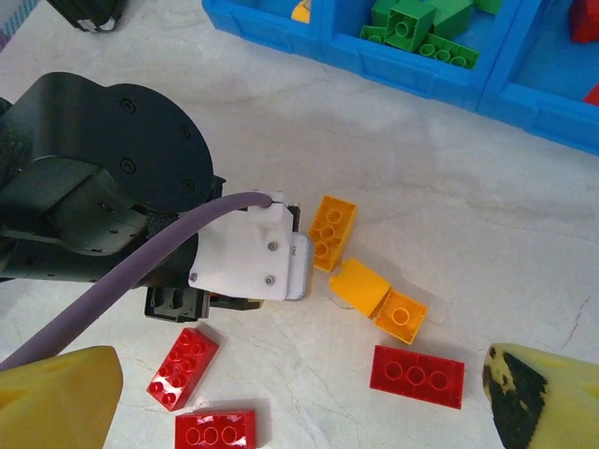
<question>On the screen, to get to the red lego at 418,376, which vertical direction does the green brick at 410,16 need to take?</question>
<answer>down</answer>
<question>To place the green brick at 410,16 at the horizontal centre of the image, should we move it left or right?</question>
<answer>left</answer>
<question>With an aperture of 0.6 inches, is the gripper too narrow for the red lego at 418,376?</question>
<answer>yep</answer>
